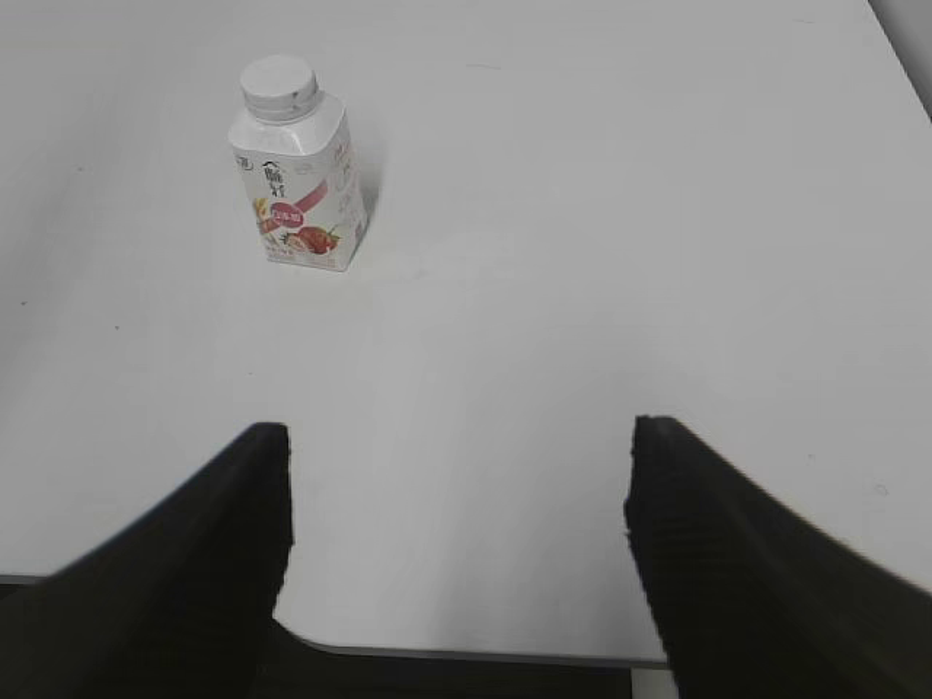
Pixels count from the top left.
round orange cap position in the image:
No round orange cap visible.
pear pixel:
Pear not found.
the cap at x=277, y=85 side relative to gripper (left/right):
Left.
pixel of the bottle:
x=299, y=184
